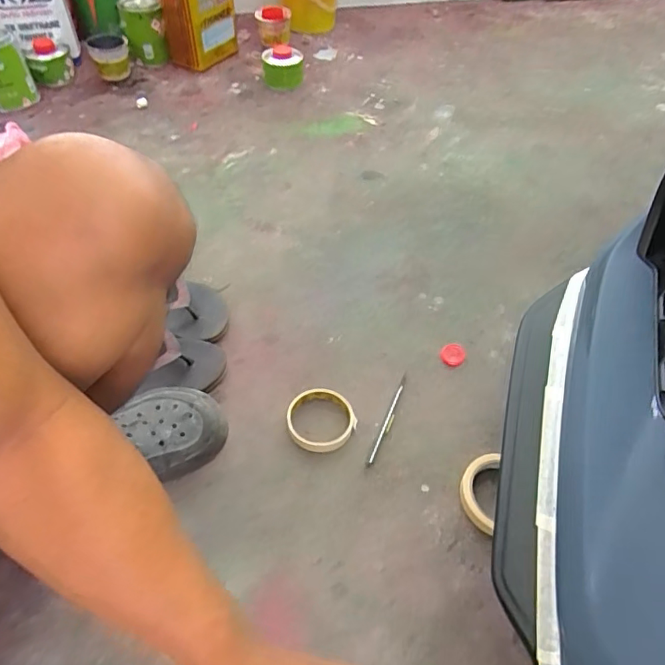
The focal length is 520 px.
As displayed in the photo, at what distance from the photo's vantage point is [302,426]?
66.5 cm

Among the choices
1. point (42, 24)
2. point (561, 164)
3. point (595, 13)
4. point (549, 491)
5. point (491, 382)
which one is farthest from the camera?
point (595, 13)

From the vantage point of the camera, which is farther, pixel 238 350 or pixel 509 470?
pixel 238 350

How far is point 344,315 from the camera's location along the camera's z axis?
801 millimetres

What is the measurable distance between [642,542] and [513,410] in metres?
0.17

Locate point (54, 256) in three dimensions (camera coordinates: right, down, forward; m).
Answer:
(-0.169, -0.047, 0.317)

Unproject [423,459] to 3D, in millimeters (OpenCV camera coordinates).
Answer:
(113, 158, 651)

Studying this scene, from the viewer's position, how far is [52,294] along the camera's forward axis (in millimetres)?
324

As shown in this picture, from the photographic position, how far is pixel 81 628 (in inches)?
21.01

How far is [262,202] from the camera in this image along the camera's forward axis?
3.167ft

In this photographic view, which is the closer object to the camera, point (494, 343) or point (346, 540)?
point (346, 540)

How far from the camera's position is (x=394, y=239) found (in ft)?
2.98

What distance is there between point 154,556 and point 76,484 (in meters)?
0.07

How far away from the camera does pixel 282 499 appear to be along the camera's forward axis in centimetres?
62.0

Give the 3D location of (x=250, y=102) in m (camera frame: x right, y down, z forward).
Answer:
(-0.184, -0.520, 1.168)

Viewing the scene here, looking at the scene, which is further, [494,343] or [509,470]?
[494,343]

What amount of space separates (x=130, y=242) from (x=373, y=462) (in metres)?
0.42

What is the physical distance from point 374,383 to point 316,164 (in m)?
0.52

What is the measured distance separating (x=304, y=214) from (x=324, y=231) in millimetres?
55

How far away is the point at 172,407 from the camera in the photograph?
0.63 metres

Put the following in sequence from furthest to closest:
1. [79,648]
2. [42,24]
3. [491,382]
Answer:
[42,24] → [491,382] → [79,648]

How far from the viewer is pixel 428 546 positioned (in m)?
0.59

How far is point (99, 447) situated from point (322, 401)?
0.40m
